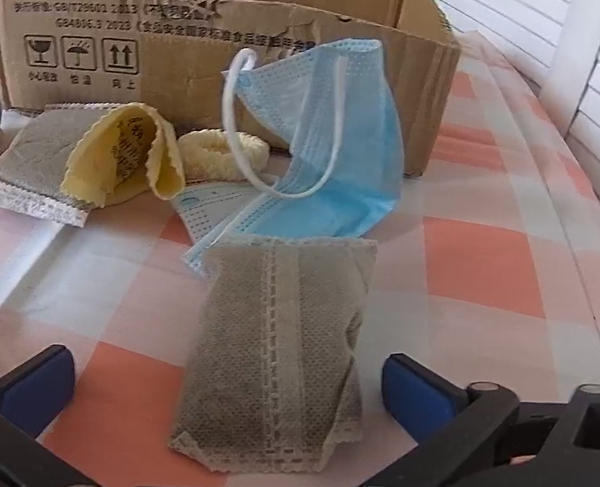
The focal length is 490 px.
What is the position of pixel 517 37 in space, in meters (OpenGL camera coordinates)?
(0.255, 0.230, -0.497)

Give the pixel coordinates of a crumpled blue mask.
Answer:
(347, 154)

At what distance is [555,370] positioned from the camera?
0.176m

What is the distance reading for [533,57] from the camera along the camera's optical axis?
48.0cm

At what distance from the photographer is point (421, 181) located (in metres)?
0.261

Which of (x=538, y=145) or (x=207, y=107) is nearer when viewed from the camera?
(x=207, y=107)

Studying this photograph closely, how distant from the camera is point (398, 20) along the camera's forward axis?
43.0cm

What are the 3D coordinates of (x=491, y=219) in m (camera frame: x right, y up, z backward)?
(0.099, 0.012, -0.244)

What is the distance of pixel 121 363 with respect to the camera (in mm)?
152

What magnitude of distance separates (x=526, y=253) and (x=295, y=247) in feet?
0.405

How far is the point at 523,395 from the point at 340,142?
4.64 inches

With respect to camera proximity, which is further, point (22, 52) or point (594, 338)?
point (22, 52)

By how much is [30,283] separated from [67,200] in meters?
0.036

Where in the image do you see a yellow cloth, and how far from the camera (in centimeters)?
[126,154], 18.9 centimeters

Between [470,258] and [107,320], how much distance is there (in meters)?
0.156

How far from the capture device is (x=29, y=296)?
0.164m

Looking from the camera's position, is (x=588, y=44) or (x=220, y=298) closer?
(x=220, y=298)

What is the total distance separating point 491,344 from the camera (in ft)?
0.596

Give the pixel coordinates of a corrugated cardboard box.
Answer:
(219, 47)

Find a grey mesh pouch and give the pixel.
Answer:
[280,362]

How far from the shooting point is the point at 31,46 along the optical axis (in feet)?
0.748
